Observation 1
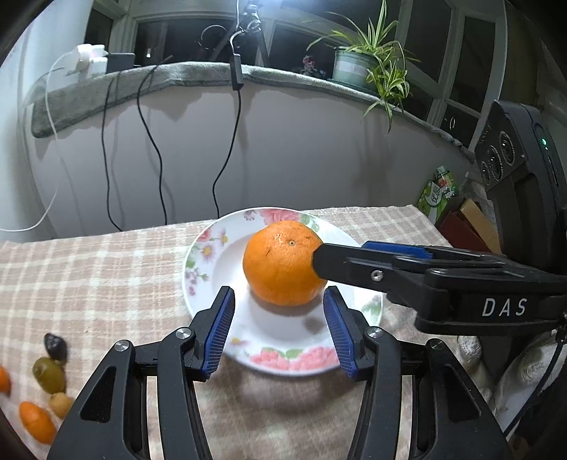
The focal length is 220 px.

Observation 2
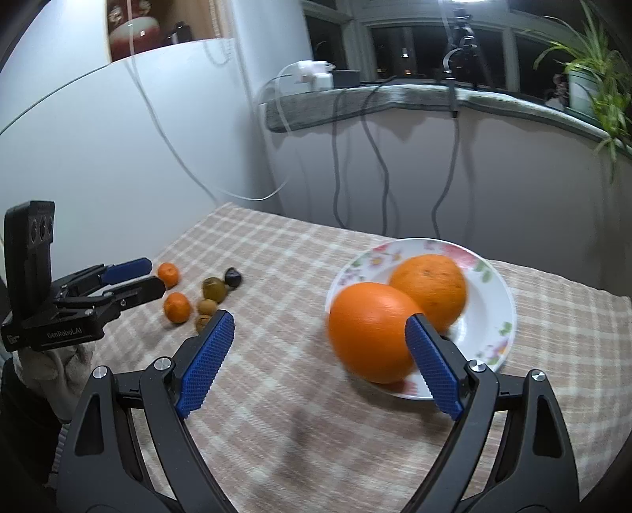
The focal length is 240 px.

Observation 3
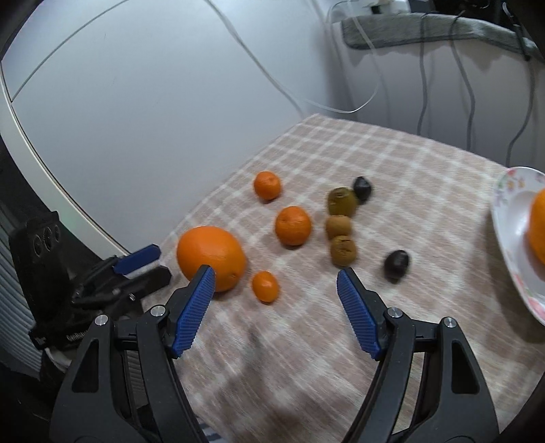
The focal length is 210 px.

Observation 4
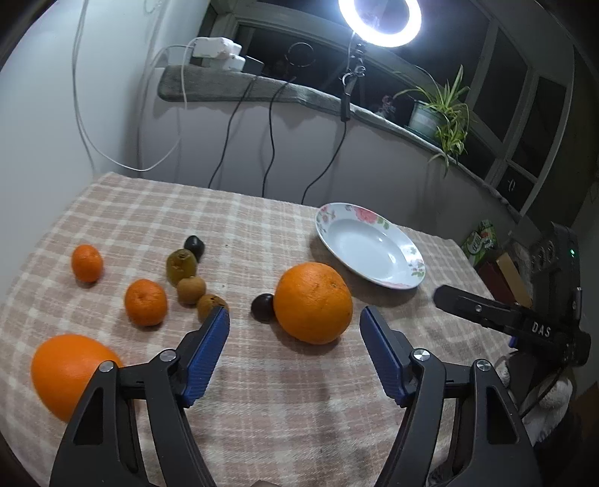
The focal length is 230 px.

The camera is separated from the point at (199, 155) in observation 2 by 44.2 cm.
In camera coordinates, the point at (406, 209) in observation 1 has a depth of 39.6 cm.
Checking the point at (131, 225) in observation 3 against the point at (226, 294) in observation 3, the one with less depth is the point at (226, 294) in observation 3.
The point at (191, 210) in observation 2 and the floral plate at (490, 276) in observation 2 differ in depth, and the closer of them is the floral plate at (490, 276) in observation 2.
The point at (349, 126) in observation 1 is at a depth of 43.3 cm.
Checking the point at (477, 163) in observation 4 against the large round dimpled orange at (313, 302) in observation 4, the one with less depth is the large round dimpled orange at (313, 302) in observation 4.
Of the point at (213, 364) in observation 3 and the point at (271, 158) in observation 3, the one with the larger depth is the point at (271, 158) in observation 3.
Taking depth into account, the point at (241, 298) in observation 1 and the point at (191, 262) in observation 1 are 5.3 cm apart.
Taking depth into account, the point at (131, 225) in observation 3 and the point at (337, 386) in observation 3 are 35.3 cm apart.
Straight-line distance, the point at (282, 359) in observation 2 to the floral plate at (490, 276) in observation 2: 22.2 cm.
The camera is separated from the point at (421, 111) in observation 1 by 136.1 cm.
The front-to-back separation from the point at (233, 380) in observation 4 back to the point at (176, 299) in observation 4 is 3.9 cm.
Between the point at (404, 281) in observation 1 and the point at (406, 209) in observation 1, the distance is 40.1 cm.
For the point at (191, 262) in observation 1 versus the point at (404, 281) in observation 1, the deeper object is the point at (191, 262) in observation 1.
